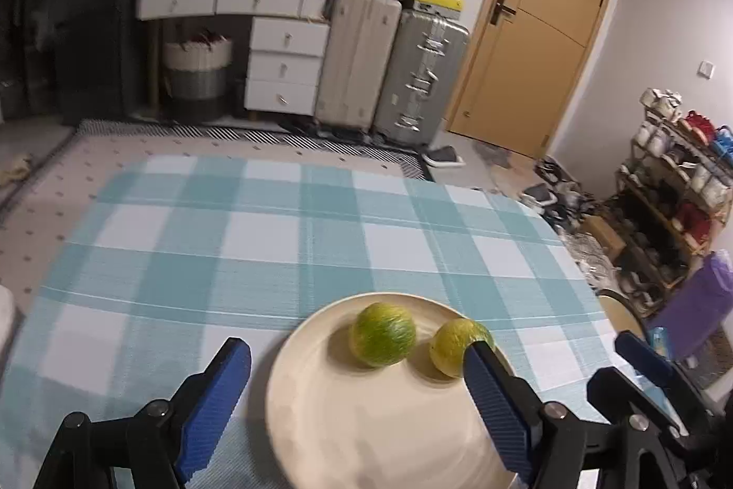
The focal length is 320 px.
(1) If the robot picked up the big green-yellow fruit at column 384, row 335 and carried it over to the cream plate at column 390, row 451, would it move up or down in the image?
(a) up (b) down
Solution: b
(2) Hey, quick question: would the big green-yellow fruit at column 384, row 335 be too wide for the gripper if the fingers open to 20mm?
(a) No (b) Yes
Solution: b
